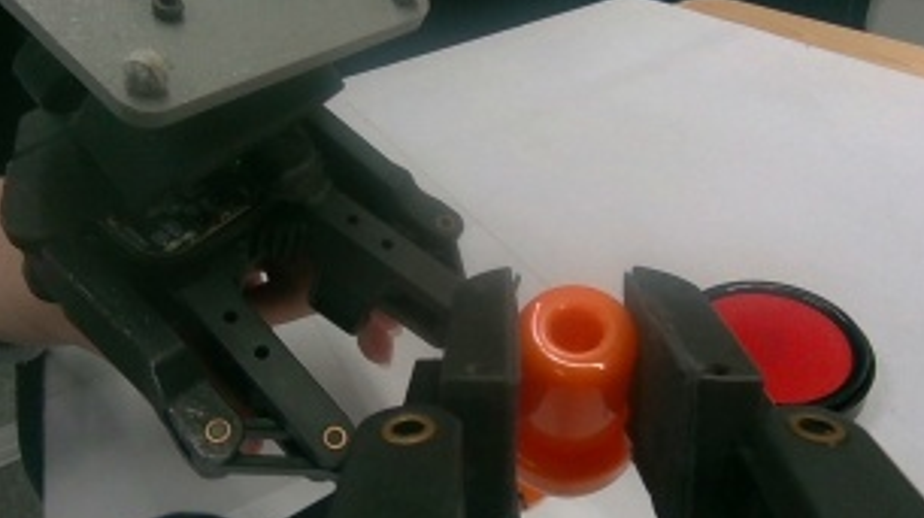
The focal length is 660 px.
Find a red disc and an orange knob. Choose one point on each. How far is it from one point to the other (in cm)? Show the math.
Red disc: pixel (795, 340), depth: about 22.5 cm
Orange knob: pixel (574, 325), depth: about 9.8 cm
Difference across the image: about 8.9 cm
Depth difference = 22.5 - 9.8 = 12.7 cm
Straight-line distance = sqrt(difference across the image^2 + depth difference^2) = sqrt(8.9^2 + 12.7^2) = 15.5 cm
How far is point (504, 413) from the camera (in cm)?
7.4
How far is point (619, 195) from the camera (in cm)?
33.5
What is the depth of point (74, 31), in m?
0.088
